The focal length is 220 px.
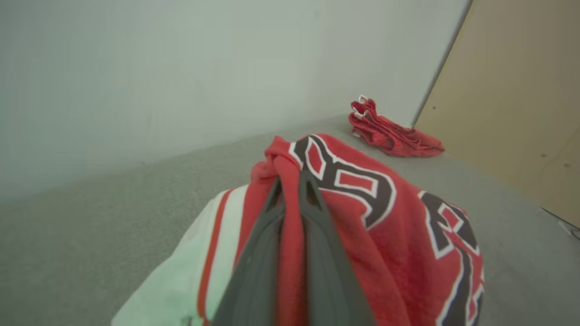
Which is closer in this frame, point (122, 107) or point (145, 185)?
point (145, 185)

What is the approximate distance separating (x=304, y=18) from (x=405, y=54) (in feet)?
1.74

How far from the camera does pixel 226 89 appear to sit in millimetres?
452

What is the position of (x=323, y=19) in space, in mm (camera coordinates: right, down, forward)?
(82, -365, 519)

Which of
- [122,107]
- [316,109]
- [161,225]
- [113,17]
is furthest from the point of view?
[316,109]

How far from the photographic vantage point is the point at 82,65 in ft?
0.97

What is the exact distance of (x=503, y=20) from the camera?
75.7 cm

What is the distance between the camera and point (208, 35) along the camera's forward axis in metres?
0.38

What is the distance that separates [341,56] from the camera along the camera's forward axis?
61.9 centimetres

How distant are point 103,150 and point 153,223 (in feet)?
0.87

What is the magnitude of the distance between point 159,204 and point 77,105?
0.796 ft

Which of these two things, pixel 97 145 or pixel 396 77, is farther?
pixel 396 77

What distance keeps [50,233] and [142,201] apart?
0.07m

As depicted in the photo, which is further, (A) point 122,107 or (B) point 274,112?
(B) point 274,112

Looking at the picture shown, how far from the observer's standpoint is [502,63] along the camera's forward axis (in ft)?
2.57

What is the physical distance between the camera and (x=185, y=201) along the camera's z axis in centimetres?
22.9

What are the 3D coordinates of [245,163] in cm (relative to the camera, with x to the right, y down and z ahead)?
(-6.1, -1.2, 30.6)

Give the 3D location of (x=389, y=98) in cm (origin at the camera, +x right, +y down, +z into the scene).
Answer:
(41.4, -30.7, 90.5)

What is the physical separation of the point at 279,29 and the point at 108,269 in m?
0.49

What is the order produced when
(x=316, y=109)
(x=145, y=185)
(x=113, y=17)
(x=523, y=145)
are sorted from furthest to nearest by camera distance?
1. (x=523, y=145)
2. (x=316, y=109)
3. (x=113, y=17)
4. (x=145, y=185)

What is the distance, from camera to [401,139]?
0.37 m

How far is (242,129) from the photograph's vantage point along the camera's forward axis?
0.53m

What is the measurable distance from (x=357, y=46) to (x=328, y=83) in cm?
13.7
